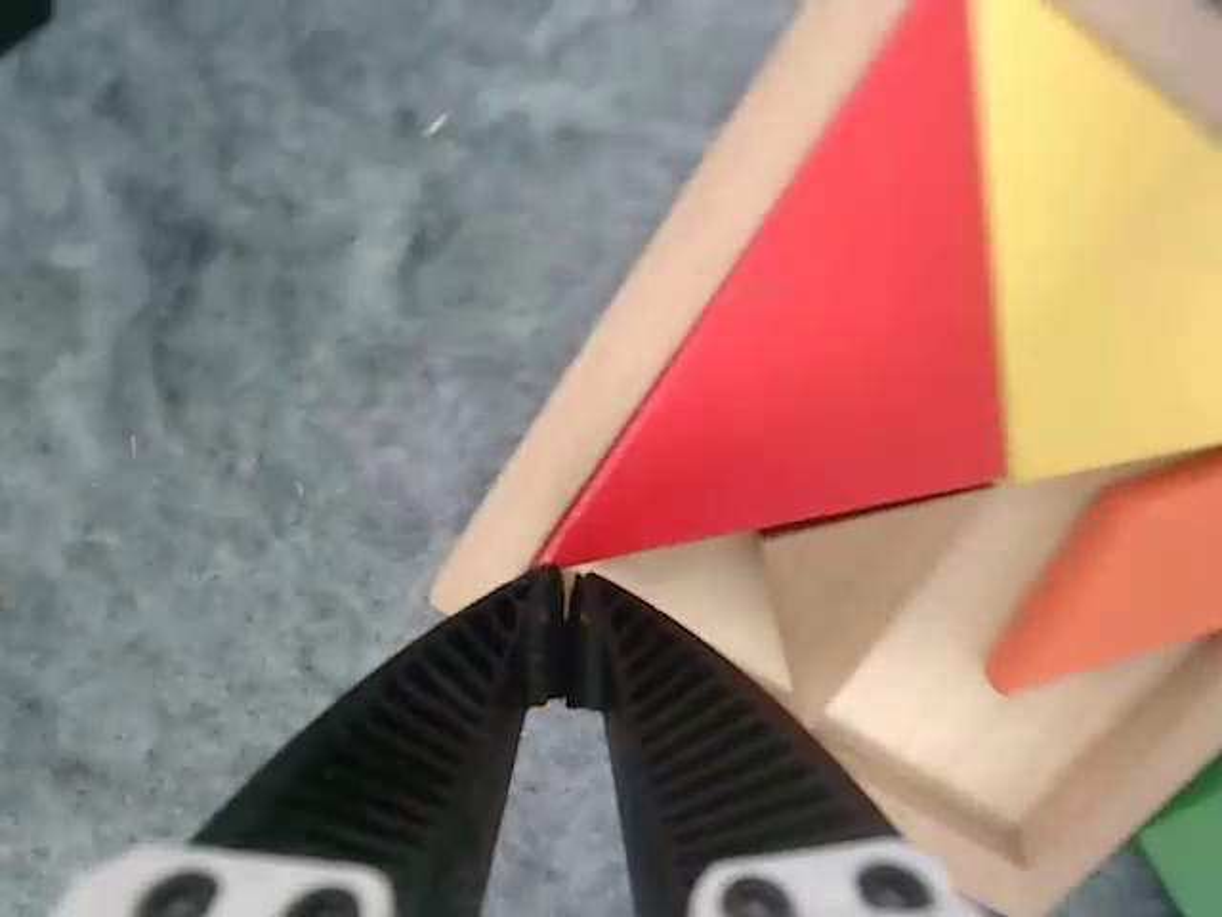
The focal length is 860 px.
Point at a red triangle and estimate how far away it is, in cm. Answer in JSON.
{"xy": [821, 365], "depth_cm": 11.6}
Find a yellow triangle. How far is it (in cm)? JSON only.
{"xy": [1089, 251], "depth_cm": 11.2}
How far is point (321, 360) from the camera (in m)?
0.124
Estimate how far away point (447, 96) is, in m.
0.113
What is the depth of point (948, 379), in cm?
11.7
